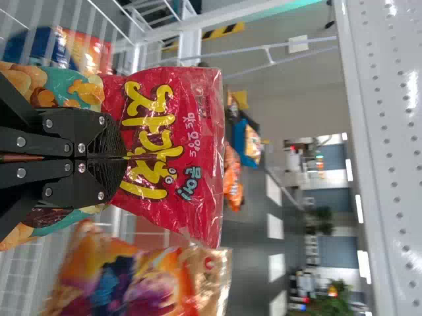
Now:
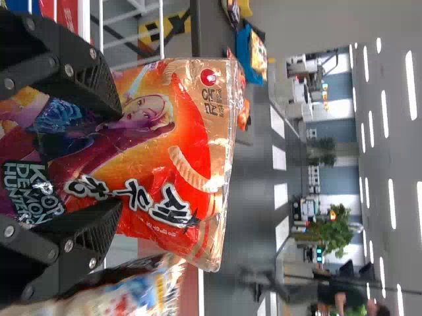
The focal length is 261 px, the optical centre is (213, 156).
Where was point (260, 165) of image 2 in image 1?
[256, 234]
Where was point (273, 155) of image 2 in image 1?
[269, 223]
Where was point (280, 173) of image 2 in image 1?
[276, 242]
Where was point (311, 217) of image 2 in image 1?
[309, 293]
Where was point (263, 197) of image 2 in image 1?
[258, 268]
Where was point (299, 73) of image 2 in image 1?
[294, 144]
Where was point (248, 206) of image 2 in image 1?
[242, 278]
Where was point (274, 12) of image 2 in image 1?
[267, 107]
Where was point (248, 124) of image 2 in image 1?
[242, 205]
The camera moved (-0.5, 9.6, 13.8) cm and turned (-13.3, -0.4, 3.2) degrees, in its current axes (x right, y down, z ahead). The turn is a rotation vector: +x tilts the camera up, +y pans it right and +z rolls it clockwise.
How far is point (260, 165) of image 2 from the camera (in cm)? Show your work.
Match in image 1: (256, 234)
Lens distortion: small
With the camera's turn undone = (256, 234) rotated by (13.3, 0.4, -3.2) degrees = (259, 169)
Shift in y = 169 - 165 = 4 px, too small to triangulate
Depth by eye: about 488.6 cm
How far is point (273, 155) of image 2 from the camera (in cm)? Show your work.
Match in image 1: (269, 223)
Lens distortion: small
With the camera's turn undone = (269, 223) rotated by (13.3, 0.4, -3.2) degrees = (271, 158)
Shift in y = 158 - 155 = 3 px, too small to triangulate
Depth by eye: about 597.8 cm
